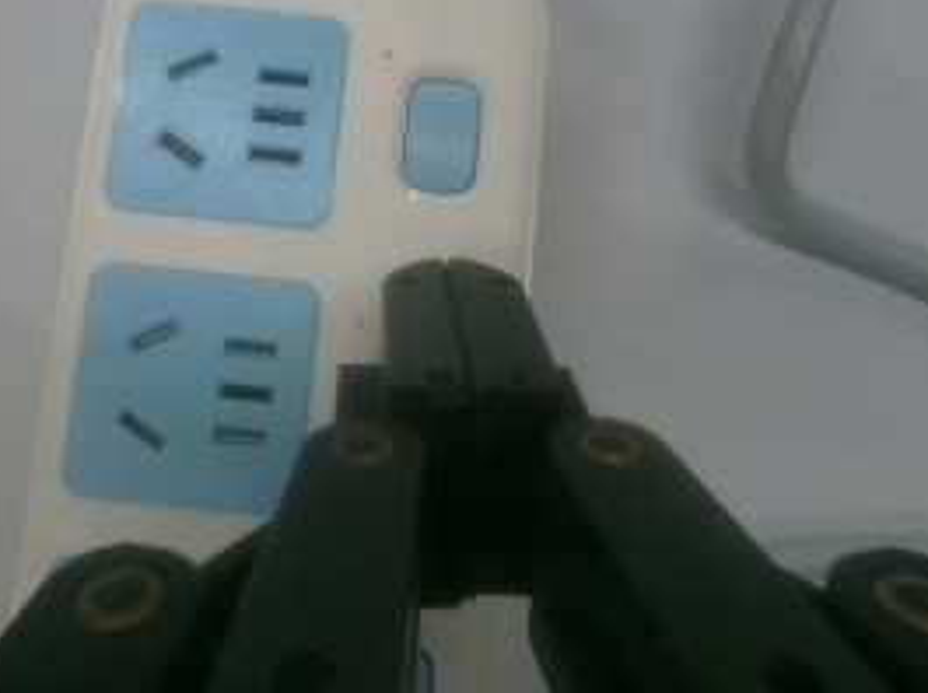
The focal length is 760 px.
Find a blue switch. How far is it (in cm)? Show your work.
Location: (442, 138)
Edges: (437, 194), (445, 78)
Apparent span = sqrt((445 - 437)^2 + (194 - 78)^2) = 116 px
True span: about 1.8 cm
Depth = focal length * true span / apparent span = 760 * 1.8 / 116 = 11.8 cm
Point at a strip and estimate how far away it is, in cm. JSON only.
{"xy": [316, 222], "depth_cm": 11.5}
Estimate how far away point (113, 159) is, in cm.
11.5
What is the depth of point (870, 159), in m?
0.147
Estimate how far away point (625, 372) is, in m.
0.141
